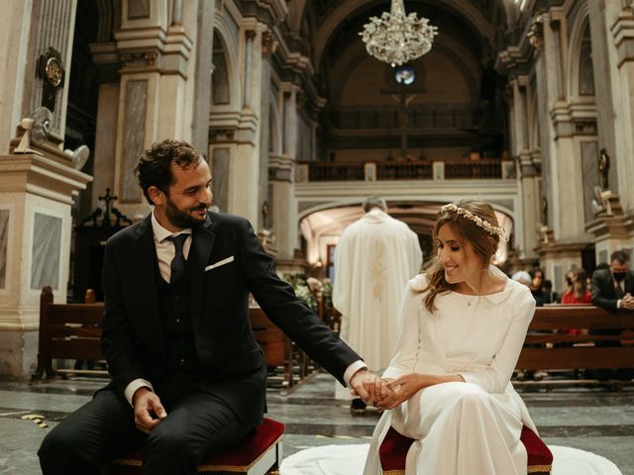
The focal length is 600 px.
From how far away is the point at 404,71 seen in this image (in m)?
30.2

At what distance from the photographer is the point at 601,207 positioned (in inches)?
420

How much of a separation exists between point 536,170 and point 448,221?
18158 millimetres

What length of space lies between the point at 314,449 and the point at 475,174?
1864 cm

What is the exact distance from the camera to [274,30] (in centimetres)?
1819

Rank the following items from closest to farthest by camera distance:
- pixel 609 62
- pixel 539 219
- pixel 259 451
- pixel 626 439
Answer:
pixel 259 451 → pixel 626 439 → pixel 609 62 → pixel 539 219

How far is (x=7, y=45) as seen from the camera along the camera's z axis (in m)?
6.64

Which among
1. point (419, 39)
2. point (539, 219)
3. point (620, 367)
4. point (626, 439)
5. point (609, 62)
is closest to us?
point (626, 439)

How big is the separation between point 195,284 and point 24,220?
5.09 m

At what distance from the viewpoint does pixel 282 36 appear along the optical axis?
20094 mm

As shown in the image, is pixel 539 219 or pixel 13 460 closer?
pixel 13 460

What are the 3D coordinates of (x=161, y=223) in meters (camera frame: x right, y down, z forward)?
(-0.61, -0.06, 2.38)

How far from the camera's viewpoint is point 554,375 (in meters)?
8.09

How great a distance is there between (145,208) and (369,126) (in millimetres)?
21867

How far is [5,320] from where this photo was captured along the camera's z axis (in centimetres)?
637

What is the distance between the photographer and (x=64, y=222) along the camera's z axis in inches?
285

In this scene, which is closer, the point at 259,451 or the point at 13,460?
the point at 259,451

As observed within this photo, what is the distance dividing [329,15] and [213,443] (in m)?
27.8

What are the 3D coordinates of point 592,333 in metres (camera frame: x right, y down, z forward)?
(3.31, 1.16, 7.21)

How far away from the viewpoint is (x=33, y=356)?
21.3 ft

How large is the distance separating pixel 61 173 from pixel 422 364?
578cm

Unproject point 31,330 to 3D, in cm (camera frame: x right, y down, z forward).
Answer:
(-308, 100, 648)
